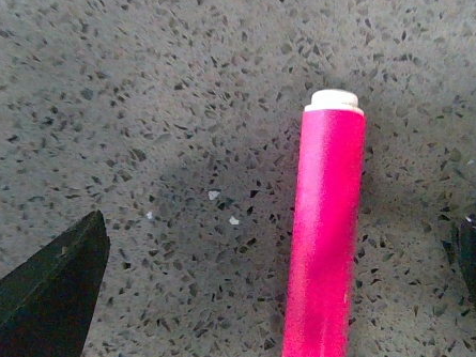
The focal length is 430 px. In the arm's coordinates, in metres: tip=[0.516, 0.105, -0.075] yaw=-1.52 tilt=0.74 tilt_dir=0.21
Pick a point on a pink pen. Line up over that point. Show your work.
Pink pen: at (321, 237)
Spot straight below the gripper: (275, 225)
Error right in the picture ≈ 0.012 m
Error up in the picture ≈ -0.003 m
Picture right, in the arm's axes = (cos(yaw), sin(yaw)) = (cos(-1.52), sin(-1.52)) = (0.051, -0.999)
Picture up, in the arm's axes = (-sin(yaw), cos(yaw)) = (0.999, 0.051)
Move = error right × picture right + error up × picture up = 0.012 × (0.051, -0.999) + (-0.003) × (0.999, 0.051) = (-0.002, -0.012) m
Target = tip + move = (0.516, 0.105) + (-0.002, -0.012) = (0.514, 0.093) m
Distance to move = √((-0.002)² + (-0.012)²) = 0.012 m
Already lined up (within 0.02 m)? 0.012 < 0.02, so yes
